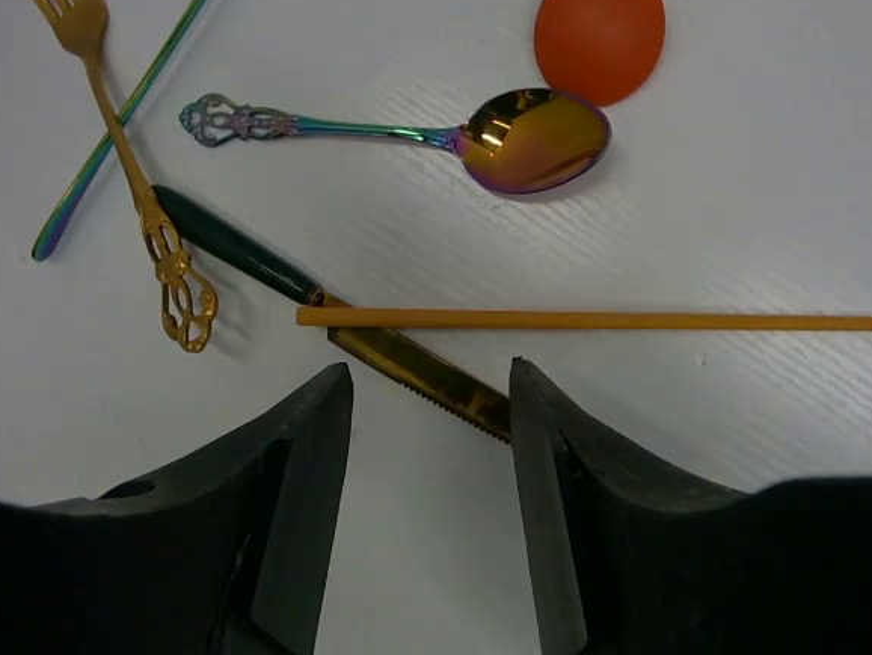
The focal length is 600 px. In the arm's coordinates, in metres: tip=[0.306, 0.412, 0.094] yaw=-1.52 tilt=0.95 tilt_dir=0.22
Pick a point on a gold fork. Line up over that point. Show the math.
Gold fork: pixel (74, 24)
Going straight down, the gripper lands at: (477, 361)
Gap right in the picture ~ -0.164 m
Gap up in the picture ~ 0.138 m
Picture right, in the arm's axes = (cos(yaw), sin(yaw)) = (cos(-1.52), sin(-1.52)) = (0.051, -0.999)
Picture up, in the arm's axes = (-sin(yaw), cos(yaw)) = (0.999, 0.051)
Move = gap right * picture right + gap up * picture up = -0.164 * (0.051, -0.999) + 0.138 * (0.999, 0.051) = (0.129, 0.171) m
New position = tip + move = (0.306, 0.412) + (0.129, 0.171) = (0.435, 0.583) m
Distance to move = sqrt(0.129**2 + 0.171**2) = 0.214 m
Lined up already (within 0.02 m)? 0.214 >= 0.02, so no
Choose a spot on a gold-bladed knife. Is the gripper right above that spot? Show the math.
Gold-bladed knife: pixel (418, 365)
Going straight down, the gripper lands at: (477, 361)
Gap right in the picture ~ -0.020 m
Gap up in the picture ~ -0.001 m
Picture right, in the arm's axes = (cos(yaw), sin(yaw)) = (cos(-1.52), sin(-1.52)) = (0.051, -0.999)
Picture up, in the arm's axes = (-sin(yaw), cos(yaw)) = (0.999, 0.051)
Move = gap right * picture right + gap up * picture up = -0.020 * (0.051, -0.999) + (-0.001) * (0.999, 0.051) = (-0.002, 0.020) m
New position = tip + move = (0.306, 0.412) + (-0.002, 0.020) = (0.304, 0.432) m
Distance to move = sqrt((-0.002)**2 + 0.020**2) = 0.02010 m
Lined up (within 0.02 m)? 0.02010 >= 0.02, so no
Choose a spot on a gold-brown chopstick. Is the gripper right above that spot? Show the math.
Gold-brown chopstick: pixel (584, 320)
Going straight down, the gripper lands at: (477, 361)
Gap right in the picture ~ 0.037 m
Gap up in the picture ~ 0.013 m
Picture right, in the arm's axes = (cos(yaw), sin(yaw)) = (cos(-1.52), sin(-1.52)) = (0.051, -0.999)
Picture up, in the arm's axes = (-sin(yaw), cos(yaw)) = (0.999, 0.051)
Move = gap right * picture right + gap up * picture up = 0.037 * (0.051, -0.999) + 0.013 * (0.999, 0.051) = (0.015, -0.036) m
New position = tip + move = (0.306, 0.412) + (0.015, -0.036) = (0.321, 0.376) m
Distance to move = sqrt(0.015**2 + (-0.036)**2) = 0.039 m
Lined up (within 0.02 m)? 0.039 >= 0.02, so no
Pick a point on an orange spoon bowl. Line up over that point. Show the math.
Orange spoon bowl: pixel (599, 24)
Going straight down, the gripper lands at: (477, 361)
Gap right in the picture ~ 0.044 m
Gap up in the picture ~ 0.104 m
Picture right, in the arm's axes = (cos(yaw), sin(yaw)) = (cos(-1.52), sin(-1.52)) = (0.051, -0.999)
Picture up, in the arm's axes = (-sin(yaw), cos(yaw)) = (0.999, 0.051)
Move = gap right * picture right + gap up * picture up = 0.044 * (0.051, -0.999) + 0.104 * (0.999, 0.051) = (0.106, -0.039) m
New position = tip + move = (0.306, 0.412) + (0.106, -0.039) = (0.412, 0.373) m
Distance to move = sqrt(0.106**2 + (-0.039)**2) = 0.113 m
Lined up already (within 0.02 m)? 0.113 >= 0.02, so no
